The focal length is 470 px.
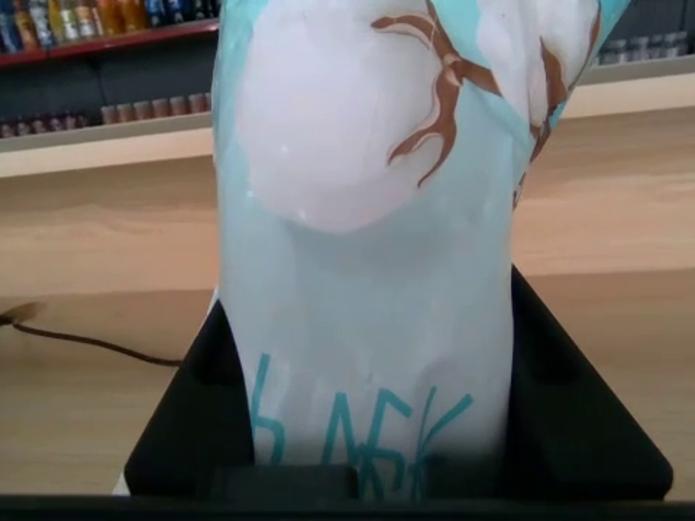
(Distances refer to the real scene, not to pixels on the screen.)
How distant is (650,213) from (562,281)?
78 mm

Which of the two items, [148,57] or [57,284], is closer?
[57,284]

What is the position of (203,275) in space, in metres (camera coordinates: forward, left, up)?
(0.427, 0.132, -0.014)

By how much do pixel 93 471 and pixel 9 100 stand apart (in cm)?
234.2

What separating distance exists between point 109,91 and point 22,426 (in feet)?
6.612

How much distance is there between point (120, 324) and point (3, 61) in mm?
1916

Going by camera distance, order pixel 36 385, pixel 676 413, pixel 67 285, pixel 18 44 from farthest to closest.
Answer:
pixel 18 44 → pixel 67 285 → pixel 36 385 → pixel 676 413

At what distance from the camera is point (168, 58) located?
1.873m

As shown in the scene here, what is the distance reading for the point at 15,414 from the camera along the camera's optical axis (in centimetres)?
30.3

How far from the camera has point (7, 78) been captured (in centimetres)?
195.5

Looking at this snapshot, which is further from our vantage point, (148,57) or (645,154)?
(148,57)

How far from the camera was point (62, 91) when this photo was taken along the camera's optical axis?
1.964m

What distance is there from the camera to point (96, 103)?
77.89 inches

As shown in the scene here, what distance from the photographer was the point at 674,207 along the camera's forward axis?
1.132ft

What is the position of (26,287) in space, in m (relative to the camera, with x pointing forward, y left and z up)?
(0.465, 0.324, -0.027)

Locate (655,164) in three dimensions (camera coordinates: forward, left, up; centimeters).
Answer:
(33.2, -21.4, 6.7)

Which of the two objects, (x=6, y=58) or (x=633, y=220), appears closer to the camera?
(x=633, y=220)

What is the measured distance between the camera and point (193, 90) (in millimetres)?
1923

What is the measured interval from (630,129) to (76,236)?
1.506 feet

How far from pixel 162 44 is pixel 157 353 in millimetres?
1853

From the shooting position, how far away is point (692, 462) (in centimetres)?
21.3

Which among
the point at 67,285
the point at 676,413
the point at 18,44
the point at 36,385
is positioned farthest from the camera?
the point at 18,44

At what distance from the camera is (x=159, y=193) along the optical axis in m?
0.393
